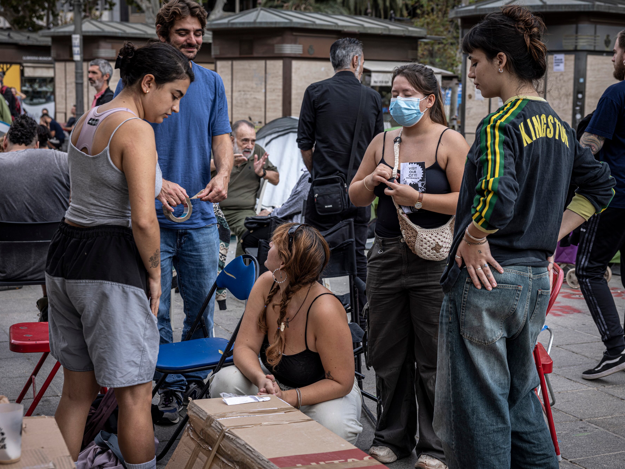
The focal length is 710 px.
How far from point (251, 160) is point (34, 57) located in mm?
23774

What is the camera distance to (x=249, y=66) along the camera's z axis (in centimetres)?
1419

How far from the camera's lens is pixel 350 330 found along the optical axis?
3175 mm

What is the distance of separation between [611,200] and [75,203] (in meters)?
3.18

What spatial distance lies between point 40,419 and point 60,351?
646 millimetres

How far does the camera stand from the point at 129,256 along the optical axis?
8.52ft

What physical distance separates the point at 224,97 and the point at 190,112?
10.5 inches

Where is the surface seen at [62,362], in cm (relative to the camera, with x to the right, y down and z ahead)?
(-95, 49, 268)

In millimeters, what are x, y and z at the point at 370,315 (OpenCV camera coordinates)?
(274, 386, 3356)

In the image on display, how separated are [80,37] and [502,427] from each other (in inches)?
684

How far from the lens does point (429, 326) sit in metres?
3.17

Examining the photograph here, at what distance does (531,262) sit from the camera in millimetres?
2361

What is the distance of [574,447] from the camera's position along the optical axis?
3.46 metres

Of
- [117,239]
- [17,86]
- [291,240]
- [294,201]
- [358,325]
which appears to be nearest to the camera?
[117,239]

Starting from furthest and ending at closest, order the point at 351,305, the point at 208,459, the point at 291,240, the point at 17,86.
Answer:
the point at 17,86 > the point at 351,305 > the point at 291,240 > the point at 208,459

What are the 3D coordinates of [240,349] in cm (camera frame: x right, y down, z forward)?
(-31, 50, 310)

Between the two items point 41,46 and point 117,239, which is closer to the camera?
point 117,239

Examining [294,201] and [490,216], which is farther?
[294,201]

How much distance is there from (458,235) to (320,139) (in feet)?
10.0

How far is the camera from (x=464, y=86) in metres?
10.4

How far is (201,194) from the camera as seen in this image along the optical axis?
338 cm

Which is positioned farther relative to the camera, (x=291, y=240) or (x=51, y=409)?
(x=51, y=409)

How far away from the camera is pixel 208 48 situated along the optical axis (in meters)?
20.6
